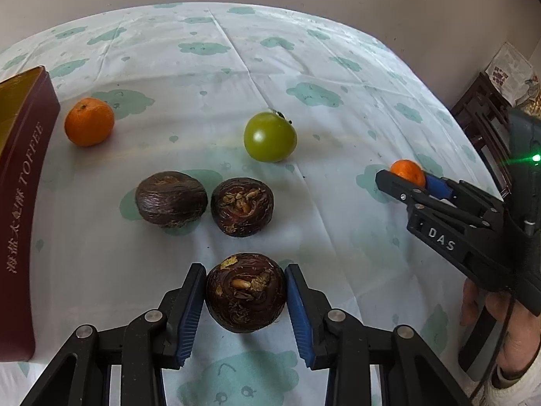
which one is more distant the dark brown fruit at pixel (244, 292) or the bench at pixel (324, 61)
bench
Could you tell me the width of the green tomato at pixel (270, 137) (centimetres)? Digits only.
3.7
